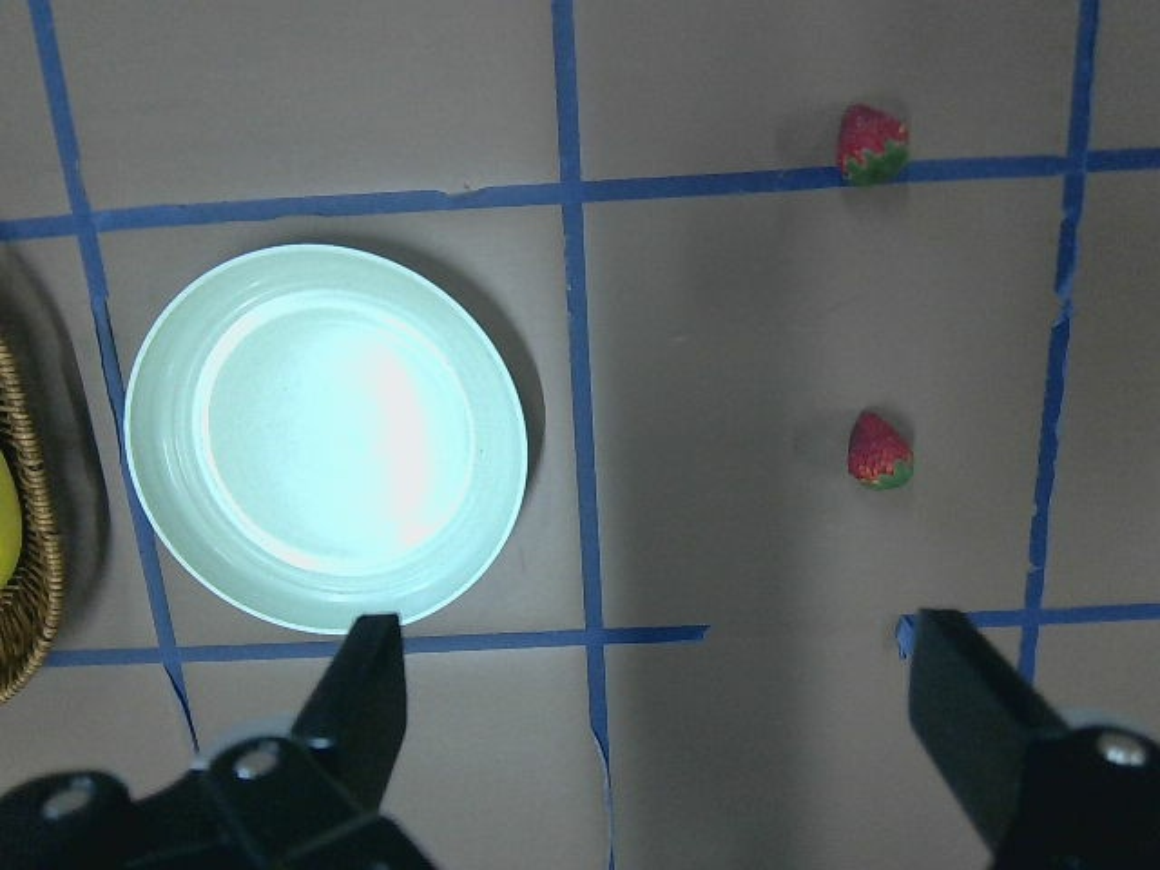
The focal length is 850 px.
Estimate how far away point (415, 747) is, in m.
0.49
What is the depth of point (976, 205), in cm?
40.5
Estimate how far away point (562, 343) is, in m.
0.42
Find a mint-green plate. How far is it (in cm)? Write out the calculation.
Pixel: (328, 435)
Edge pixels: (125, 438), (526, 438)
Size in pixels = 526 − 125 = 401 px
Physical size ≈ 19.7 cm
Depth = focal length × physical size ÷ size in pixels = 850 × 19.7 ÷ 401 = 41.8 cm
